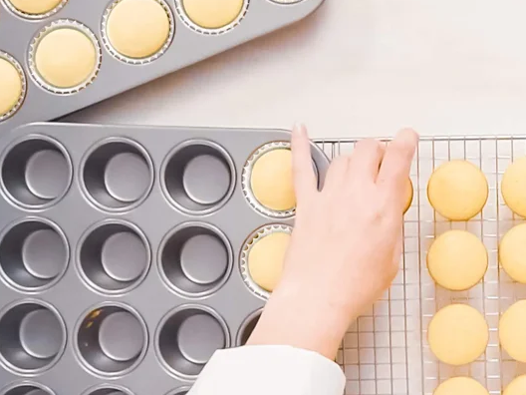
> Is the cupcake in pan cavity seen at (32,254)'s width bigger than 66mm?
nope
